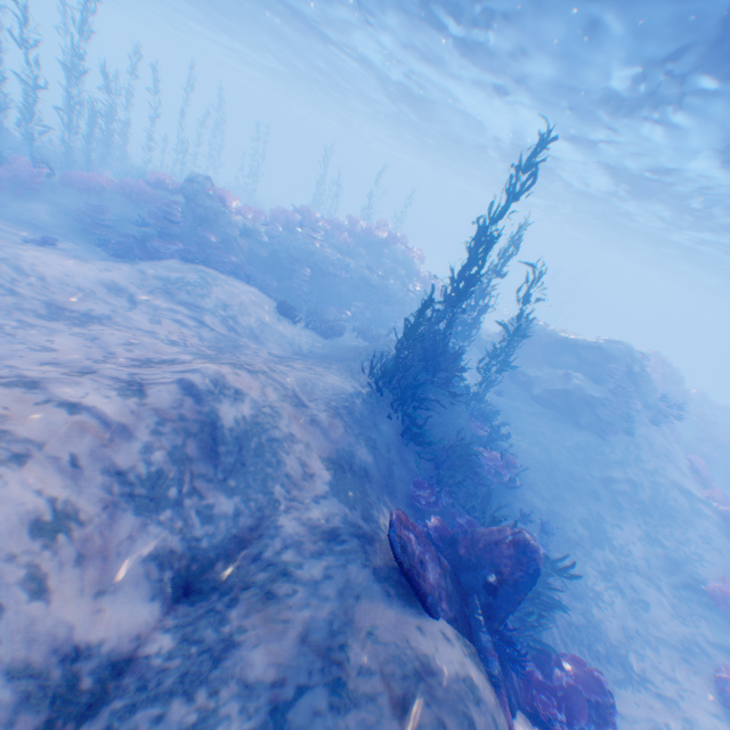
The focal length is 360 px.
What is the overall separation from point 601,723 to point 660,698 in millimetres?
3469

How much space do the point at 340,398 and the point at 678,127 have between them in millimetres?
16976

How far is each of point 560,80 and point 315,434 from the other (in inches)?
680

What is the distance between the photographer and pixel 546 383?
17.1 metres

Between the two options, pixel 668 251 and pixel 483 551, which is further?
pixel 668 251

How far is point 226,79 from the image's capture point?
7119 centimetres

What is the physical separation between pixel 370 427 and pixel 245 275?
9.82 m

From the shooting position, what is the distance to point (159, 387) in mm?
5227

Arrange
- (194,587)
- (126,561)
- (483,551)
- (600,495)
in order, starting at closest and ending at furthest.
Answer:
(126,561) → (194,587) → (483,551) → (600,495)

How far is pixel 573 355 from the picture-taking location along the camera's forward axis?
19.3 metres

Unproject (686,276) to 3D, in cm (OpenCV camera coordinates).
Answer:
(4091, -1126, 4650)

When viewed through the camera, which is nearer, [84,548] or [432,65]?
[84,548]

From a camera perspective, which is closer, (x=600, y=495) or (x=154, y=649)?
(x=154, y=649)

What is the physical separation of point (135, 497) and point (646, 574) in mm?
15222

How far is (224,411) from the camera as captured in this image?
18.2 ft

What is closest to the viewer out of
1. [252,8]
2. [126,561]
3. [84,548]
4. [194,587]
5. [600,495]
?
[84,548]

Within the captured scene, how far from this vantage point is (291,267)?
1806cm

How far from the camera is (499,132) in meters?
24.9

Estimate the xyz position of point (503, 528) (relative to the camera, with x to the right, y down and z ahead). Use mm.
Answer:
(2665, 3148, 7020)

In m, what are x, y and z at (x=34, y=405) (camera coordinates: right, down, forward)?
(-3.66, 0.45, 4.04)

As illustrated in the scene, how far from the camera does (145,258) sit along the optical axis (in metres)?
13.0

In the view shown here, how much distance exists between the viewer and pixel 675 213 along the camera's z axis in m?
24.2

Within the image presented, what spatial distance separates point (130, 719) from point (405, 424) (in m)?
7.33
